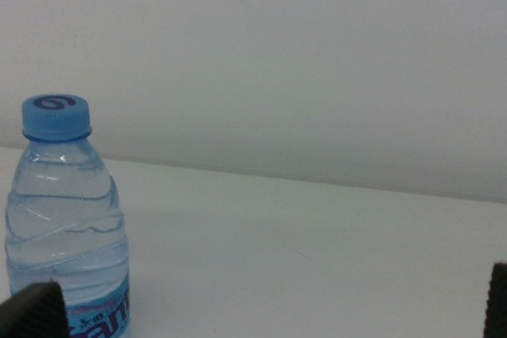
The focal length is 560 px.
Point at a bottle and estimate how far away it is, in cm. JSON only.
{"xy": [66, 247], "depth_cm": 29.3}
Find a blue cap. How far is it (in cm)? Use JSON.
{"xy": [55, 116], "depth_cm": 27.0}
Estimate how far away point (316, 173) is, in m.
0.646
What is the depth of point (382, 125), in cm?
61.5
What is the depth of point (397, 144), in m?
0.623
